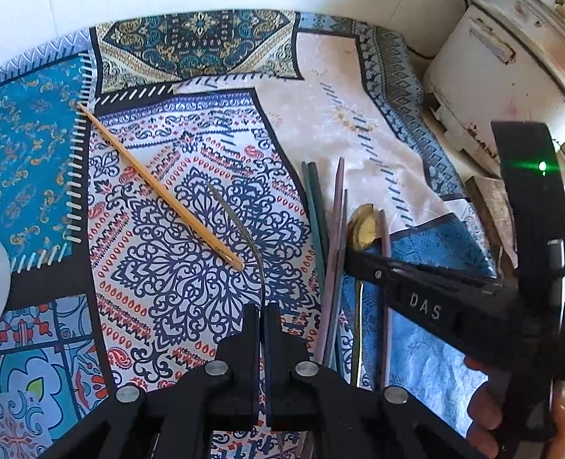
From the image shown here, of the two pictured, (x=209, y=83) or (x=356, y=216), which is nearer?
(x=356, y=216)

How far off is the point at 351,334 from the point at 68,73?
393 mm

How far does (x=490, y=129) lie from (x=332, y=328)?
337 millimetres

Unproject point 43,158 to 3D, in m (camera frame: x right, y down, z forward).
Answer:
(-0.212, -0.067, 0.184)

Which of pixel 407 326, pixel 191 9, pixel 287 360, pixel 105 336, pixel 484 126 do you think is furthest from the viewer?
pixel 484 126

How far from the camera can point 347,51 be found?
33.4 cm

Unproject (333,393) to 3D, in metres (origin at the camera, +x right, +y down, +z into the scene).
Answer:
(0.014, 0.044, 0.067)

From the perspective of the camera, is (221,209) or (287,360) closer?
(287,360)

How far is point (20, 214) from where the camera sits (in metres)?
0.158

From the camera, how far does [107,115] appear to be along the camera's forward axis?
22.1 cm

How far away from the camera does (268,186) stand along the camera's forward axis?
8.90 inches

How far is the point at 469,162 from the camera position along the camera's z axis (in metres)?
0.355

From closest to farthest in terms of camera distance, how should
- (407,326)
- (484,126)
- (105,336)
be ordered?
(105,336) → (407,326) → (484,126)

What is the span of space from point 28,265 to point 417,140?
1.418 feet

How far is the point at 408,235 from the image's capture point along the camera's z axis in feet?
0.821

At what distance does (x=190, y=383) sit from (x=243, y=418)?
0.018 metres

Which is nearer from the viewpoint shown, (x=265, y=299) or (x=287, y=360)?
(x=287, y=360)

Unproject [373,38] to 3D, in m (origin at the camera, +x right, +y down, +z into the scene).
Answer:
(0.136, -0.276, 0.332)

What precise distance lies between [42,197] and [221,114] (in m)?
0.179

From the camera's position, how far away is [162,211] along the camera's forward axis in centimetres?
19.6

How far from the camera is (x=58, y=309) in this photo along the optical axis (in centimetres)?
14.2

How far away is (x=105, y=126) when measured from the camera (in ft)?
0.708

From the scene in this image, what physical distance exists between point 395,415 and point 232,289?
5.65 inches
